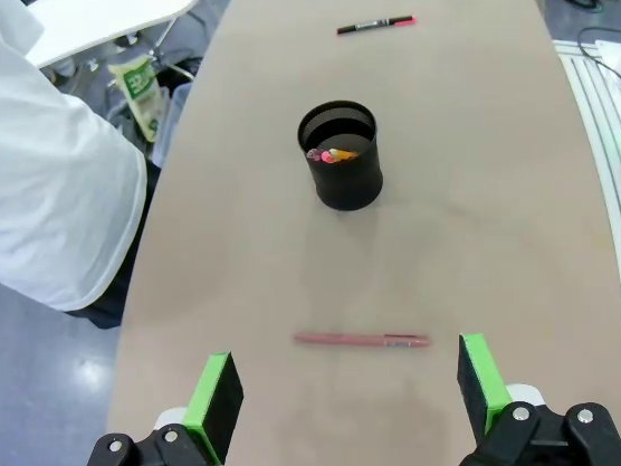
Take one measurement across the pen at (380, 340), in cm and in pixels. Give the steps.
Real size ≈ 14.1 cm
Edge pixels: (295, 339), (429, 341)
Size in the image = √((429 − 295)² + (341 − 339)²) = 134 px
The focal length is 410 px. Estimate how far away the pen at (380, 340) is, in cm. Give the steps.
Depth = focal length × real size ÷ size in the image = 410 × 14.1 ÷ 134 = 43.1 cm
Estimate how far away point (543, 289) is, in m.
0.405
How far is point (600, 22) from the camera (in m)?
1.772
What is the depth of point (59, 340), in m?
1.521
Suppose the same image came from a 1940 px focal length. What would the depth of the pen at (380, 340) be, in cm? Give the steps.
Depth = focal length × real size ÷ size in the image = 1940 × 14.1 ÷ 134 = 204.1 cm
